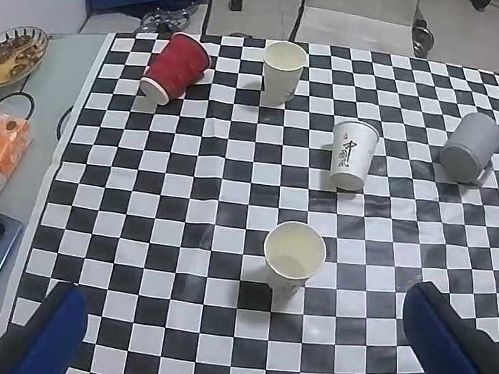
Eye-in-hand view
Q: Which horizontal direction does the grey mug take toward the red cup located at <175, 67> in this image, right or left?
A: left
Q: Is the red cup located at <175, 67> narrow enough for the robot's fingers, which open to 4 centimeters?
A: no
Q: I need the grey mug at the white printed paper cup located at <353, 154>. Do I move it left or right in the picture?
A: left
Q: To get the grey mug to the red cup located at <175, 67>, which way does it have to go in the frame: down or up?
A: up
